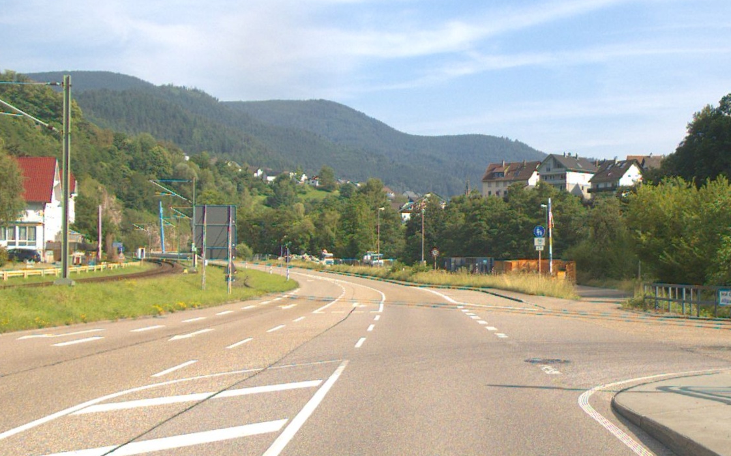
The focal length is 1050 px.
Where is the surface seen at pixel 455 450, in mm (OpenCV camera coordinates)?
(761, 1797, 8826)

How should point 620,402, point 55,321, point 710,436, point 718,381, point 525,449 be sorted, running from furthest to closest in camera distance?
point 55,321 > point 718,381 > point 620,402 > point 525,449 > point 710,436

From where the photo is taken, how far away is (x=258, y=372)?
15664 mm

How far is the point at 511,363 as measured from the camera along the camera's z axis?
16.7 m

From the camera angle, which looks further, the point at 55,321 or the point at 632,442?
the point at 55,321

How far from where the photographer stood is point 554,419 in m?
10.4

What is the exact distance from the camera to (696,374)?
15161 mm

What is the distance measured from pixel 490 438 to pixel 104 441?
11.2ft

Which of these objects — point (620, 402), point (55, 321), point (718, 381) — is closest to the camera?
point (620, 402)

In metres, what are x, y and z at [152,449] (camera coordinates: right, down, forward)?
(-1.80, 1.79, 9.04)

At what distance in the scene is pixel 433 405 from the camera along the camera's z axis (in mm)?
11614

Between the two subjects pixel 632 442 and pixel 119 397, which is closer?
pixel 632 442

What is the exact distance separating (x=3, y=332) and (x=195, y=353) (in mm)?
7789

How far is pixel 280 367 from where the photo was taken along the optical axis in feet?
53.6

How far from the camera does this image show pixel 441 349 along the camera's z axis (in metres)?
19.9

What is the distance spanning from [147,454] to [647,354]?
40.4 ft

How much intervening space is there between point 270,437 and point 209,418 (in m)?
1.40

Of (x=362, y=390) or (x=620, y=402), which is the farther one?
(x=362, y=390)

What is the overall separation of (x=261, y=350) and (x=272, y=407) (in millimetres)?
8389

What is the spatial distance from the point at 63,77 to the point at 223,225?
21115mm

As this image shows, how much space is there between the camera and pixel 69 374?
622 inches

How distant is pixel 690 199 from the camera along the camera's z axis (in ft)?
198

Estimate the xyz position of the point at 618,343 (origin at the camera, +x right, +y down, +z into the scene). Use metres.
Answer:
(5.28, 2.29, 21.57)
